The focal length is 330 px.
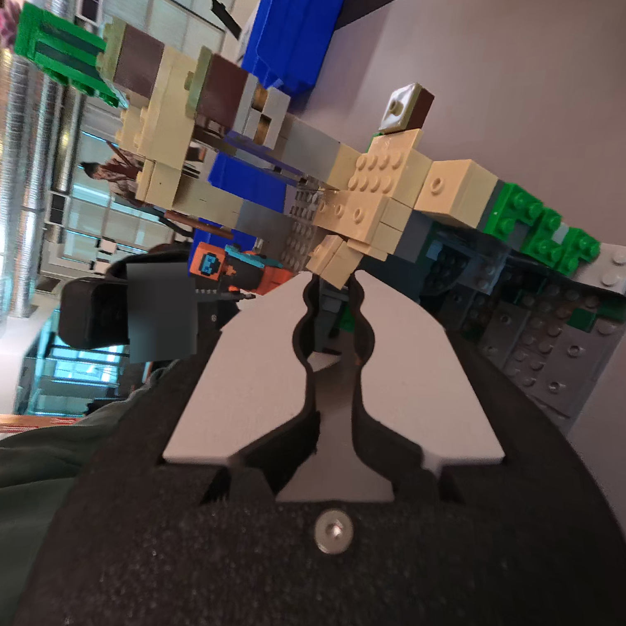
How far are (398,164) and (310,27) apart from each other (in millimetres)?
555

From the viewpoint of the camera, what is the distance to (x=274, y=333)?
0.311ft

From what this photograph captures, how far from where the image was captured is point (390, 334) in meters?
0.092

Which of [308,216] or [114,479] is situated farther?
[308,216]

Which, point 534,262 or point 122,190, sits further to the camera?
point 122,190

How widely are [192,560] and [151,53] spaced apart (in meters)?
0.124

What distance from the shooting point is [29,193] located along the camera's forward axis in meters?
4.969

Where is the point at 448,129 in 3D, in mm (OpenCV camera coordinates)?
(98, -132, 226)

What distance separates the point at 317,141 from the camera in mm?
118

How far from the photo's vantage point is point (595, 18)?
5.80 inches

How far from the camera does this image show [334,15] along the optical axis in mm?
496

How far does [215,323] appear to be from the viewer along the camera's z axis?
0.845 feet

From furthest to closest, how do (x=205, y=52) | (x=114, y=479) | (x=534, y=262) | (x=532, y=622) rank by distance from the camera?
1. (x=534, y=262)
2. (x=205, y=52)
3. (x=114, y=479)
4. (x=532, y=622)

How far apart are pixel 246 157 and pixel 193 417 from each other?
0.362ft

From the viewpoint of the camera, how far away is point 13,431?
458.5cm

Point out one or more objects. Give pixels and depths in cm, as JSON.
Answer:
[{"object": "dark grey baseplate", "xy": [560, 364], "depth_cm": 13.0}, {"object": "blue bin", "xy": [302, 8], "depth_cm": 47.4}, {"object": "build", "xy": [375, 192], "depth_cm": 11.0}]

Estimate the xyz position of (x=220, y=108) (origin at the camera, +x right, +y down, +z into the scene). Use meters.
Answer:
(-0.026, -0.059, 0.095)

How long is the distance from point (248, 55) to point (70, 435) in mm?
710
